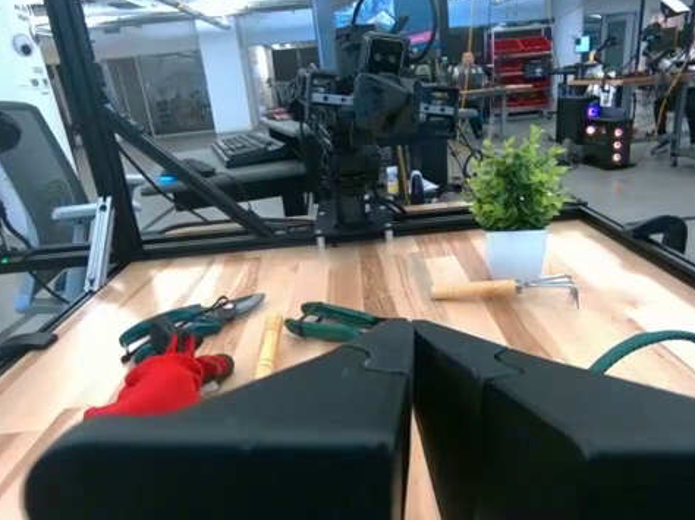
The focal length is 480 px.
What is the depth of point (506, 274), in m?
0.561
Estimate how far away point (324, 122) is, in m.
0.553
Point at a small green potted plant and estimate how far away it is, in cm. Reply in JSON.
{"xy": [519, 197], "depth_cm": 51.7}
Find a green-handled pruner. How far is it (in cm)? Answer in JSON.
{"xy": [340, 322], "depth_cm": 50.6}
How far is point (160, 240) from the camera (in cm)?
79.0
